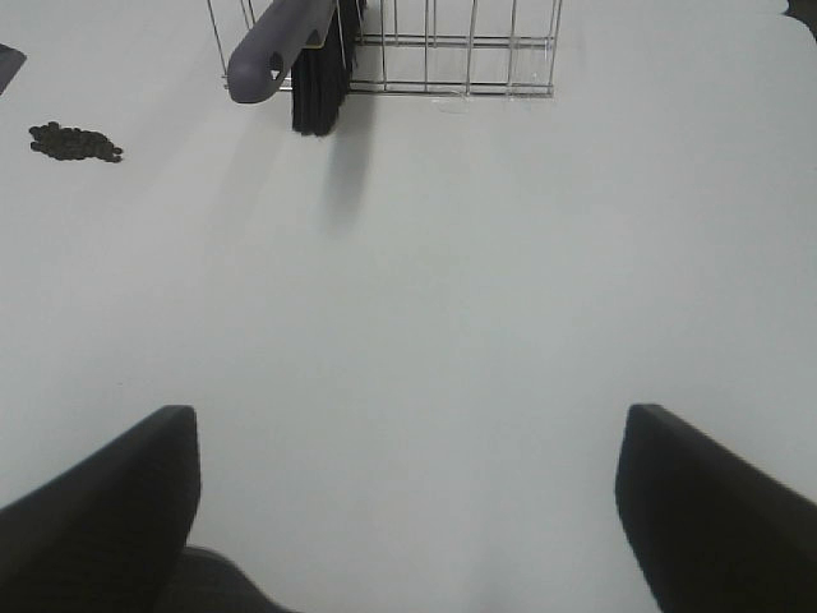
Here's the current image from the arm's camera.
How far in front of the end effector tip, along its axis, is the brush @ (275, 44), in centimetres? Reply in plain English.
32.6 cm or so.
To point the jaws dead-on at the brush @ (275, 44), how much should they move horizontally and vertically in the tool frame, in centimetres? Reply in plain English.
Move the gripper 7.6 cm to the left and 6.9 cm up.
